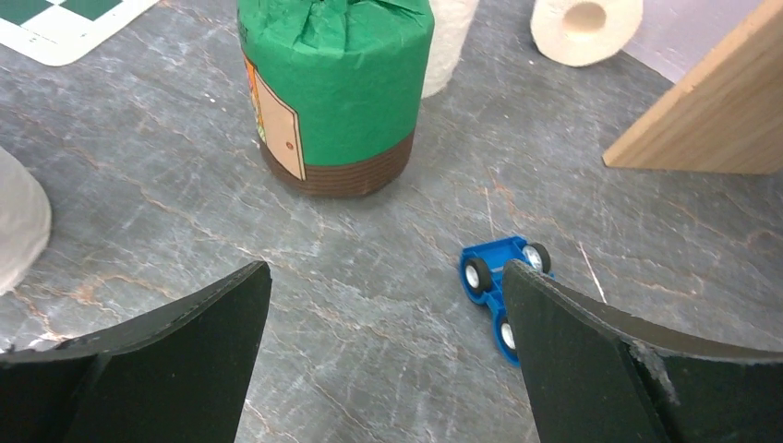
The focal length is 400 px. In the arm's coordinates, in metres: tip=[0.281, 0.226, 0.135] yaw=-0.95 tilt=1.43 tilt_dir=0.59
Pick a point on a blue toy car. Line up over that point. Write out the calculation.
Blue toy car: at (485, 257)
Going straight down, the gripper lands at: (350, 348)
Offset right in the picture ≈ 0.093 m
Offset up in the picture ≈ 0.065 m
Picture right, in the arm's axes = (cos(yaw), sin(yaw)) = (cos(-0.95), sin(-0.95)) = (0.582, -0.813)
Picture up, in the arm's axes = (-sin(yaw), cos(yaw)) = (0.813, 0.582)
Move = offset right × picture right + offset up × picture up = 0.093 × (0.582, -0.813) + 0.065 × (0.813, 0.582) = (0.107, -0.038) m
Goal = tip + move = (0.281, 0.226) + (0.107, -0.038) = (0.388, 0.188) m
Length of the move = √(0.107² + (-0.038)²) = 0.114 m
Lined up already (within 0.02 m)? 0.114 ≥ 0.02, so no
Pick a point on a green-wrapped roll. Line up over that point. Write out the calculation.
Green-wrapped roll: at (335, 51)
Going straight down, the gripper lands at: (350, 348)
Offset right in the picture ≈ -0.028 m
Offset up in the picture ≈ 0.111 m
Picture right, in the arm's axes = (cos(yaw), sin(yaw)) = (cos(-0.95), sin(-0.95)) = (0.582, -0.813)
Picture up, in the arm's axes = (-sin(yaw), cos(yaw)) = (0.813, 0.582)
Move = offset right × picture right + offset up × picture up = -0.028 × (0.582, -0.813) + 0.111 × (0.813, 0.582) = (0.074, 0.087) m
Goal = tip + move = (0.281, 0.226) + (0.074, 0.087) = (0.355, 0.313) m
Length of the move = √(0.074² + 0.087²) = 0.114 m
Lined up already (within 0.02 m)? 0.114 ≥ 0.02, so no
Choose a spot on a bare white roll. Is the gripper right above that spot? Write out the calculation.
Bare white roll: at (583, 29)
Going straight down, the gripper lands at: (350, 348)
Offset right in the picture ≈ 0.219 m
Offset up in the picture ≈ 0.319 m
Picture right, in the arm's axes = (cos(yaw), sin(yaw)) = (cos(-0.95), sin(-0.95)) = (0.582, -0.813)
Picture up, in the arm's axes = (-sin(yaw), cos(yaw)) = (0.813, 0.582)
Move = offset right × picture right + offset up × picture up = 0.219 × (0.582, -0.813) + 0.319 × (0.813, 0.582) = (0.387, 0.008) m
Goal = tip + move = (0.281, 0.226) + (0.387, 0.008) = (0.668, 0.234) m
Length of the move = √(0.387² + 0.008²) = 0.387 m
Lined up (within 0.02 m)? 0.387 ≥ 0.02, so no
